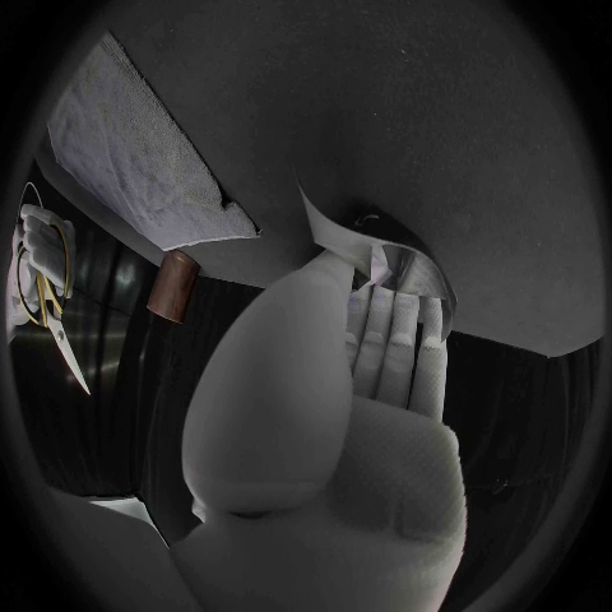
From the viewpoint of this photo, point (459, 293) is 12.9 cm away.
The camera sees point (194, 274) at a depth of 32.3 cm.
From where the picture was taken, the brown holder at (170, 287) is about 27.5 cm away.
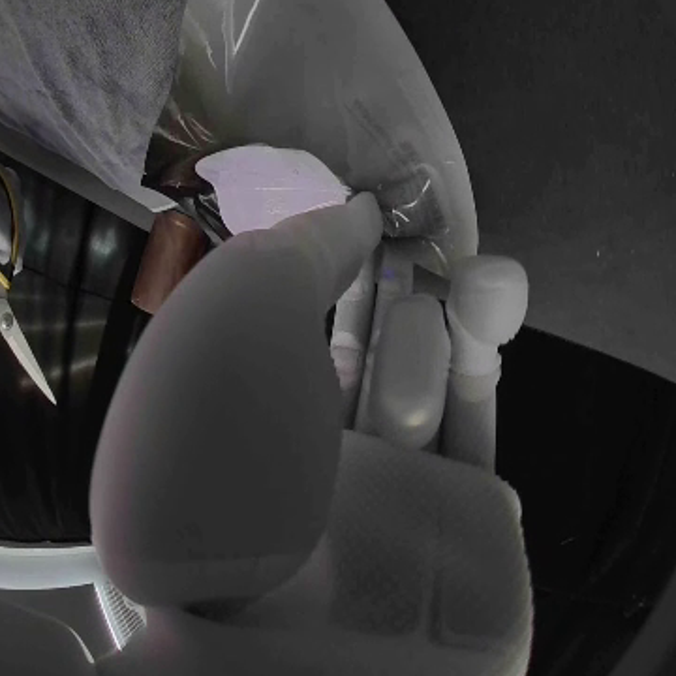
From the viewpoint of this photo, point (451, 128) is 6.5 cm away.
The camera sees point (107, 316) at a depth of 87.6 cm.
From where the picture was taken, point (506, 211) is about 8.8 cm away.
